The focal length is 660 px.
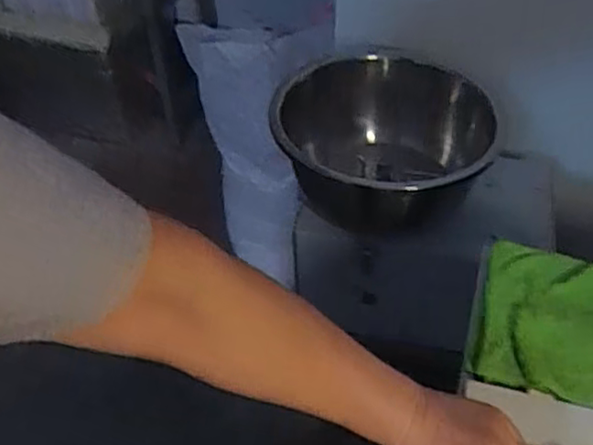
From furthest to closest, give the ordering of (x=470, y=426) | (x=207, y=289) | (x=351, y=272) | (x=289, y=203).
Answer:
(x=289, y=203), (x=351, y=272), (x=470, y=426), (x=207, y=289)

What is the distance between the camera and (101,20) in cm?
195.1

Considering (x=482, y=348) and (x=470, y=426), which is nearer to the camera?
(x=470, y=426)

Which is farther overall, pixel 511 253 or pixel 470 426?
pixel 511 253

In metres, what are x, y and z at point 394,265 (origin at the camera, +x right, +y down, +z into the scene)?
(0.174, 0.075, 1.142)

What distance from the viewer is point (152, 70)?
214.6cm

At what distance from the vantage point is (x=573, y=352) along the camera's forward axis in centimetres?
63.9

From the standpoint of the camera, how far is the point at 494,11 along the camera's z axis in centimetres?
111.9

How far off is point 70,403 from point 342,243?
50.8 cm

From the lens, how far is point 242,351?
415 mm

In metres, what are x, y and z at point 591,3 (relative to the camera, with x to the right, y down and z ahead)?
(0.496, -0.370, 1.060)

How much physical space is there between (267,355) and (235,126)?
119.8cm

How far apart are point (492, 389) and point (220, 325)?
339 millimetres

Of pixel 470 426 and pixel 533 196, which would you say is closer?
pixel 470 426

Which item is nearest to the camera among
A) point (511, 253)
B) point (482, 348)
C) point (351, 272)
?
point (482, 348)

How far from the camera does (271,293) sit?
1.376ft

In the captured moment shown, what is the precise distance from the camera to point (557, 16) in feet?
3.610

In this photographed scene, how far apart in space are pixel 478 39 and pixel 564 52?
6.56 inches

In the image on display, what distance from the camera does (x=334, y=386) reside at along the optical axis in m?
0.452

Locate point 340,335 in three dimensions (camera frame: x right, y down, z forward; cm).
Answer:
(3.2, 8.0, 46.1)

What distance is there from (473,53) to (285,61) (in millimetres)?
388

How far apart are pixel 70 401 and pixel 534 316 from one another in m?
0.753

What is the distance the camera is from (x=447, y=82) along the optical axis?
1.309 meters
